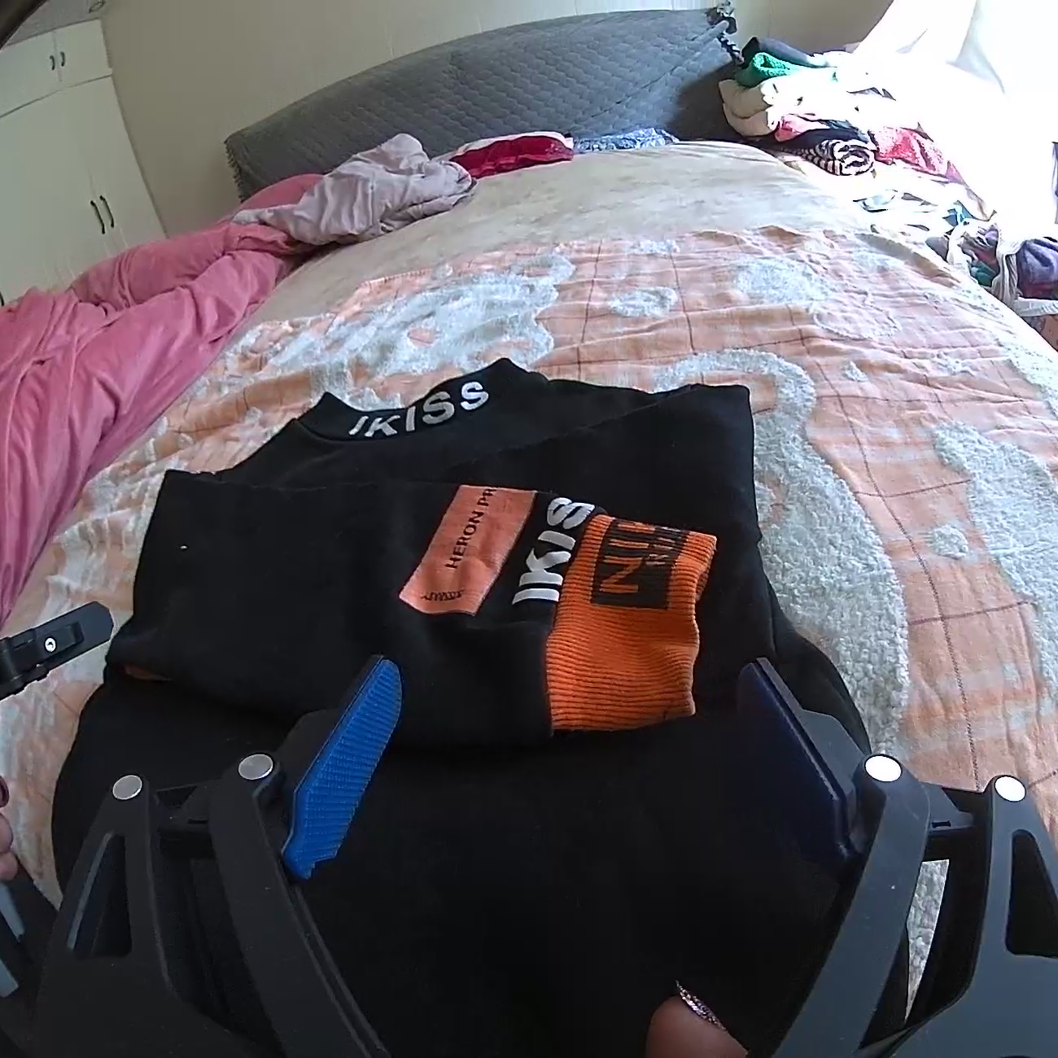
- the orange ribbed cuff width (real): 5.1 cm
